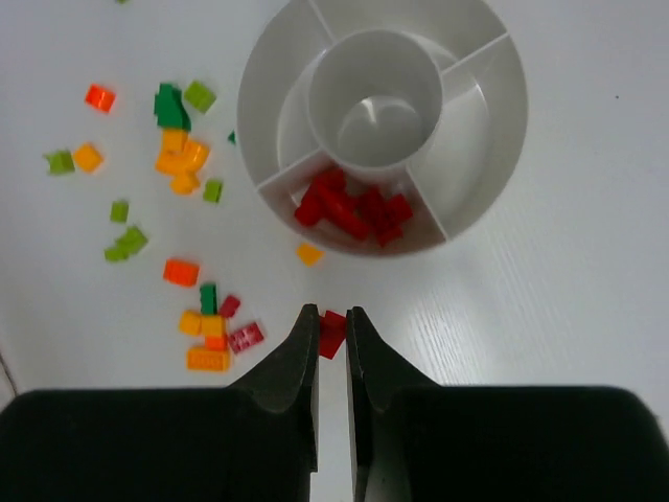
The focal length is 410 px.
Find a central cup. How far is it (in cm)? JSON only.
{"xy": [374, 98], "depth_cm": 26.9}
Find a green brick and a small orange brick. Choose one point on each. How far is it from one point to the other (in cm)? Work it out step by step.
Green brick: at (199, 94), depth ≈ 30.2 cm
Small orange brick: at (203, 360), depth ≈ 32.0 cm
Offset across the image ≈ 20.0 cm
Depth offset = 32.0 - 30.2 = 1.8 cm
Straight-line distance = √(offset across the image² + depth offset²) = √(20.0² + 1.8²) = 20.1 cm
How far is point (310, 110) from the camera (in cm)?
18.7
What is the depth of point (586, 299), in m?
0.288
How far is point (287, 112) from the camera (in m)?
0.279
